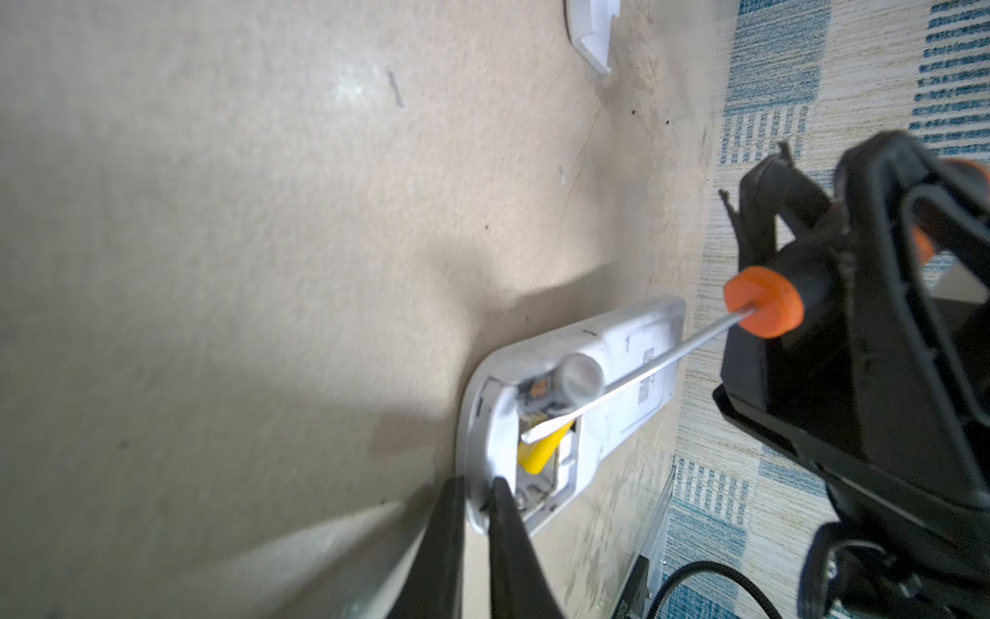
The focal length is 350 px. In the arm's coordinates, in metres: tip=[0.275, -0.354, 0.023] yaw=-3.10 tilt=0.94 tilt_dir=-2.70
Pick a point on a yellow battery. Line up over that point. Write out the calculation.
Yellow battery: pixel (537, 457)
Where the gripper would land: (447, 485)
Gap right in the picture ≈ 0.017 m
Gap up in the picture ≈ 0.007 m
Picture right, in the arm's axes = (cos(yaw), sin(yaw)) = (cos(-3.10), sin(-3.10)) = (-0.999, -0.042)
Picture up, in the arm's axes = (-sin(yaw), cos(yaw)) = (0.042, -0.999)
Move = gap right × picture right + gap up × picture up = 0.017 × (-0.999, -0.042) + 0.007 × (0.042, -0.999) = (-0.017, -0.008) m
Goal = tip + move = (0.275, -0.354) + (-0.017, -0.008) = (0.258, -0.362) m
Length of the move = √((-0.017)² + (-0.008)²) = 0.019 m
Lined up to begin with (within 0.02 m)? 0.019 < 0.02, so yes
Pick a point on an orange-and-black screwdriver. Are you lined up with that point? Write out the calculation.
Orange-and-black screwdriver: pixel (764, 308)
Where the gripper would land: (447, 485)
Gap right in the picture ≈ 0.059 m
Gap up in the picture ≈ 0.048 m
Picture right, in the arm's axes = (cos(yaw), sin(yaw)) = (cos(-3.10), sin(-3.10)) = (-0.999, -0.042)
Picture up, in the arm's axes = (-sin(yaw), cos(yaw)) = (0.042, -0.999)
Move = gap right × picture right + gap up × picture up = 0.059 × (-0.999, -0.042) + 0.048 × (0.042, -0.999) = (-0.057, -0.050) m
Goal = tip + move = (0.275, -0.354) + (-0.057, -0.050) = (0.218, -0.404) m
Length of the move = √((-0.057)² + (-0.050)²) = 0.076 m
Lined up (within 0.02 m)? 0.076 ≥ 0.02, so no
